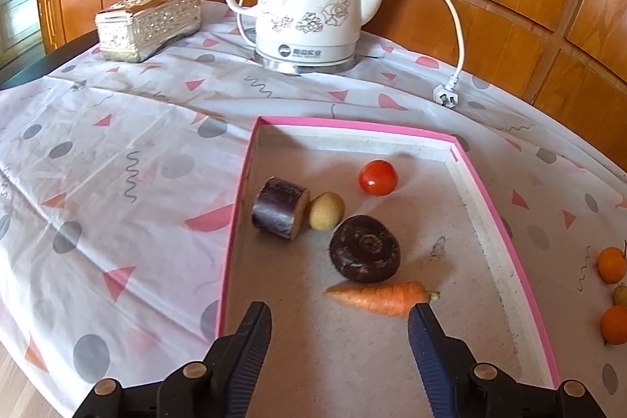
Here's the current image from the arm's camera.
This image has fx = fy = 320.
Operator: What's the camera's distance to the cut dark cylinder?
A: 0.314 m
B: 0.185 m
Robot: B
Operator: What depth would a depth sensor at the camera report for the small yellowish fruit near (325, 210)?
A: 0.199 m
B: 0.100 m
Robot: A
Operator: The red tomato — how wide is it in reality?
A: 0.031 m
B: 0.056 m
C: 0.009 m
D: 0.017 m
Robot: A
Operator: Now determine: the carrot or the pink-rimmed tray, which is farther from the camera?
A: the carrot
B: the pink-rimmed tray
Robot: B
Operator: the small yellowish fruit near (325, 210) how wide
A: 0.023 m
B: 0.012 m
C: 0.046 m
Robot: A
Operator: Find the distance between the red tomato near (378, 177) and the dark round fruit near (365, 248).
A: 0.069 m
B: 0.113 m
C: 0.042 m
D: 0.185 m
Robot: A
